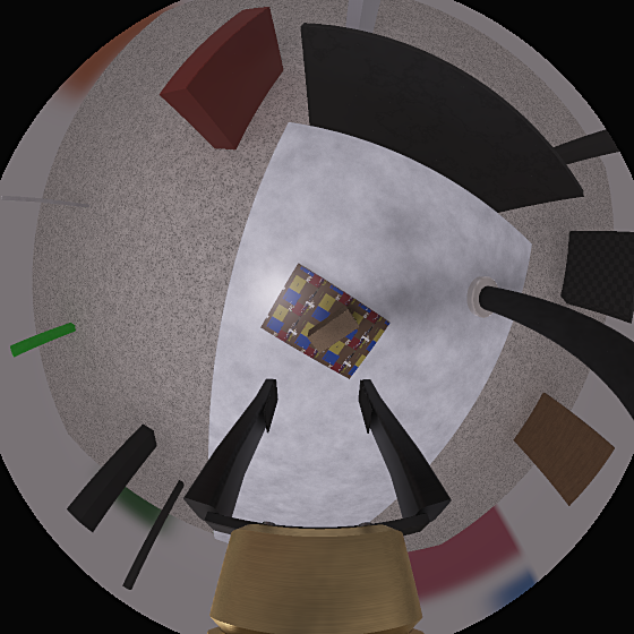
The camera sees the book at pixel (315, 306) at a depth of 37.3 cm.
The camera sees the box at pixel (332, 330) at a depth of 33.8 cm.
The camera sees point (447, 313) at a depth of 38.7 cm.
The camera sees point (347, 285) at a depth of 37.9 cm.
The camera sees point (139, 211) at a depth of 100.6 cm.
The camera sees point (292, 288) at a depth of 36.7 cm.
